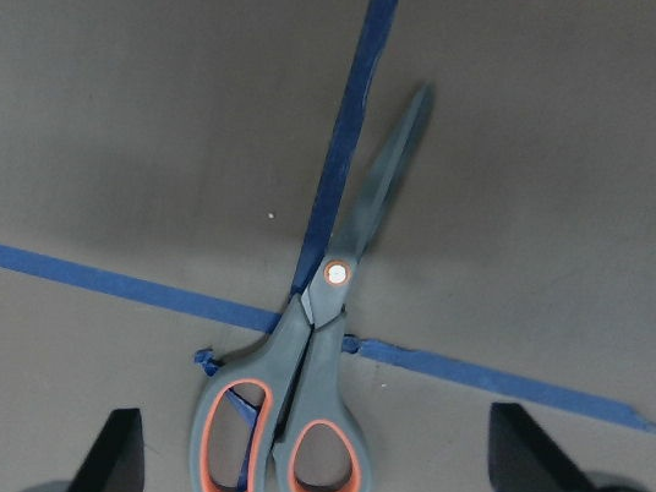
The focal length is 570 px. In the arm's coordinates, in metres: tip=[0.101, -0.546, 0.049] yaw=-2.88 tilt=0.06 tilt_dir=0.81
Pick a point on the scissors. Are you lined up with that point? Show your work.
Scissors: pixel (293, 369)
Spot straight below the gripper: (309, 355)
Gap right in the picture ≈ -0.006 m
Gap up in the picture ≈ -0.005 m
Picture right, in the arm's axes = (cos(yaw), sin(yaw)) = (cos(-2.88), sin(-2.88)) = (-0.966, -0.259)
Picture up, in the arm's axes = (-sin(yaw), cos(yaw)) = (0.259, -0.966)
Move = gap right * picture right + gap up * picture up = -0.006 * (-0.966, -0.259) + (-0.005) * (0.259, -0.966) = (0.005, 0.006) m
Goal = tip + move = (0.101, -0.546) + (0.005, 0.006) = (0.106, -0.540) m
Distance to move = sqrt(0.005^2 + 0.006^2) = 0.008 m
Lined up (within 0.02 m)? 0.008 < 0.02, so yes
